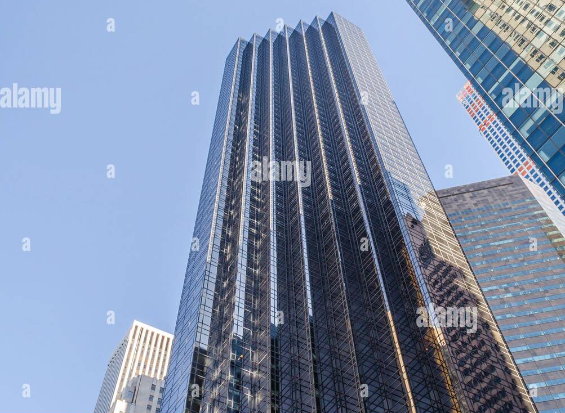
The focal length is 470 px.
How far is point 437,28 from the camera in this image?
52374 mm

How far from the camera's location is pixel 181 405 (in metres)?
53.2

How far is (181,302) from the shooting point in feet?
250

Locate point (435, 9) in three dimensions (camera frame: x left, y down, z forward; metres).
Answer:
(-17.51, -22.66, 54.04)

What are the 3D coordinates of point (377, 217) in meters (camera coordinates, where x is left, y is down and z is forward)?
(-15.38, 1.80, 77.11)

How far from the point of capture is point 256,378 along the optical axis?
55.7 meters

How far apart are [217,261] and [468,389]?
40.1m

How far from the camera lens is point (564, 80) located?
33972 millimetres

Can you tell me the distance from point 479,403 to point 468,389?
1566 millimetres

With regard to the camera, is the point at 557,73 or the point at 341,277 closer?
the point at 557,73

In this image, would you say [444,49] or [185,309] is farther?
[185,309]

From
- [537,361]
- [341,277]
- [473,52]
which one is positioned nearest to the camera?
[473,52]

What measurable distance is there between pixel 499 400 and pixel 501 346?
746 centimetres

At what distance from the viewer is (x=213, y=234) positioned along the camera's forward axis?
3053 inches

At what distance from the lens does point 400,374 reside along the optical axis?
2117 inches

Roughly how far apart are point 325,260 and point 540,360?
4020 cm

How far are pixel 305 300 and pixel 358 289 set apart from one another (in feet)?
27.9

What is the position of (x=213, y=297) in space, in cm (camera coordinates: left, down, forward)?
(986, 1312, 6794)

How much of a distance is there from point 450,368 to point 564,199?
2518cm

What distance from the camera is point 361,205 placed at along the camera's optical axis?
253 feet

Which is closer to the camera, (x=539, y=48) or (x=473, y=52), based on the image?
(x=539, y=48)

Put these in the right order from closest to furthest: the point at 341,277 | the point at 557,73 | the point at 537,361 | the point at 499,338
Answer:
the point at 557,73 < the point at 499,338 < the point at 341,277 < the point at 537,361

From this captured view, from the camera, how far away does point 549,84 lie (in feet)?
115
